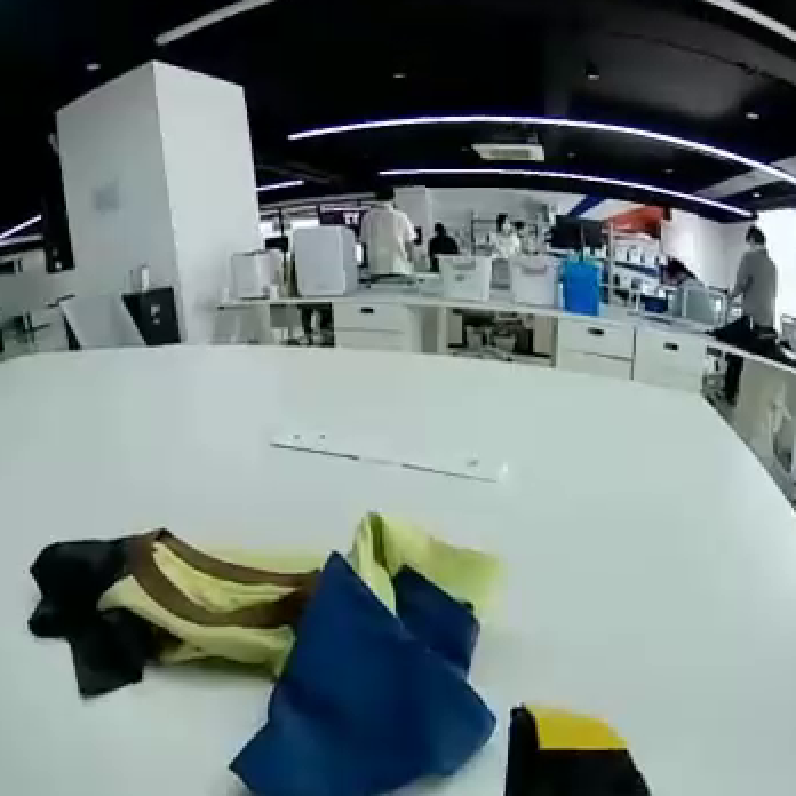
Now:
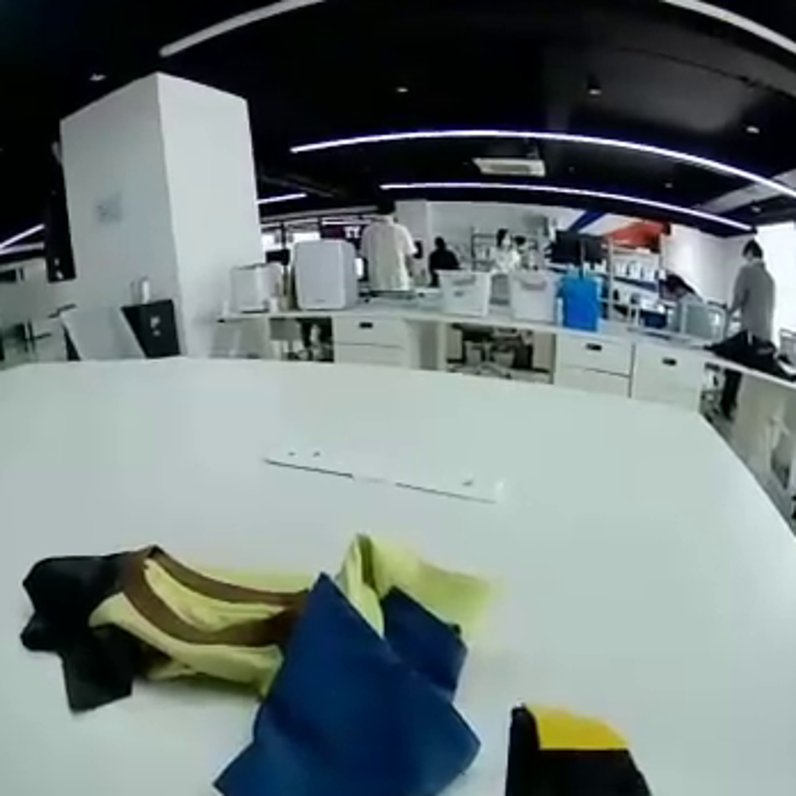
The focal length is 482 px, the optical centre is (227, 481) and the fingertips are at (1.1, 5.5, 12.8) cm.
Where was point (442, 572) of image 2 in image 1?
[452, 550]
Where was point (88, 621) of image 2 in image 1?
[97, 604]
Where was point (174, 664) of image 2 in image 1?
[186, 647]
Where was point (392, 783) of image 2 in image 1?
[408, 761]
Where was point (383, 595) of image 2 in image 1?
[394, 573]
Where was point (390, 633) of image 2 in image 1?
[402, 611]
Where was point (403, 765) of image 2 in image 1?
[419, 742]
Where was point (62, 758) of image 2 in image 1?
[71, 743]
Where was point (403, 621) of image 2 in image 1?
[415, 599]
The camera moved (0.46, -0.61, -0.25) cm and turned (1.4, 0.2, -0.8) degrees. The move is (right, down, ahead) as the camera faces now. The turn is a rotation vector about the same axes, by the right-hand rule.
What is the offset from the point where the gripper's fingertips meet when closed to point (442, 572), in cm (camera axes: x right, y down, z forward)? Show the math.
Same point in image 1: (452, 550)
Lens distortion: too large to triangulate
Estimated depth: about 29.9 cm
Right of the camera: about 14.6 cm
Down from the camera: about 6.2 cm
Offset = (right, down, depth) - fingertips = (14.6, 6.2, 29.9) - (1.1, 5.5, 12.8) = (13.5, 0.7, 17.1) cm
Between the fingers? no
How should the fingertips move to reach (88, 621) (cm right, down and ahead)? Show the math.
Same point in image 1: (97, 604)
Lens distortion: small
Corrected for the turn = (97, 604) rotated by (-1.4, -0.2, 0.8) degrees = (93, 615)
Parallax in y = 615 - 621 = -6 px, too small to triangulate
Estimated depth: about 32.5 cm
Right of the camera: about -10.0 cm
Down from the camera: about 10.0 cm
Offset = (right, down, depth) - fingertips = (-10.0, 10.0, 32.5) - (1.1, 5.5, 12.8) = (-11.1, 4.5, 19.7) cm
Between the fingers? no
